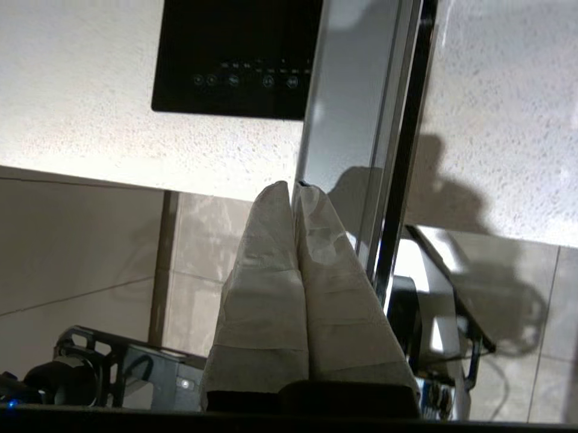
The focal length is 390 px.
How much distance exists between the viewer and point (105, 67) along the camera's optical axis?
0.527 meters

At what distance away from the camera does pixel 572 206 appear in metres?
0.361

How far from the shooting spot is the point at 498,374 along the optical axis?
1.126 metres

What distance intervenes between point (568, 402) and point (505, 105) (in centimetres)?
106.4

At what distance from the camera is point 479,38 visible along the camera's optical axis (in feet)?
1.239

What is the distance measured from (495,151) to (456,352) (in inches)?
28.07

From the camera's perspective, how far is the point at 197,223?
1.376 metres

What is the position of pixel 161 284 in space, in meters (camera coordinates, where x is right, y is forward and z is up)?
(-0.479, 1.411, -0.255)

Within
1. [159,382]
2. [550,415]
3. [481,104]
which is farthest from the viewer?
[550,415]

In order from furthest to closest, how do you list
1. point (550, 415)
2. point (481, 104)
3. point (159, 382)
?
point (550, 415) > point (159, 382) > point (481, 104)

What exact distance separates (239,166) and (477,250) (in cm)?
89.1

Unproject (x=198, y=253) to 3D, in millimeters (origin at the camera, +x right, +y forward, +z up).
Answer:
(-328, 1384, -134)

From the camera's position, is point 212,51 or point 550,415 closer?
point 212,51

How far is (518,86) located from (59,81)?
59.1 centimetres

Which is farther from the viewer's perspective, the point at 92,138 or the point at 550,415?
the point at 550,415

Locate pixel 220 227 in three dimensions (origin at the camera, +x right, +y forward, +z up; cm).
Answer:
(-24.2, 134.8, -3.7)

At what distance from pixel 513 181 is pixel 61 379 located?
22.03 inches

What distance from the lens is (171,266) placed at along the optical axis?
142.5 cm

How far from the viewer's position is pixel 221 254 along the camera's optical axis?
1356 mm

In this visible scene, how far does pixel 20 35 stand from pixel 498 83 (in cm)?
67.6

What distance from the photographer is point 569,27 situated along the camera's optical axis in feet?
1.168

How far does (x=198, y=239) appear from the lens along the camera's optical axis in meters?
1.379
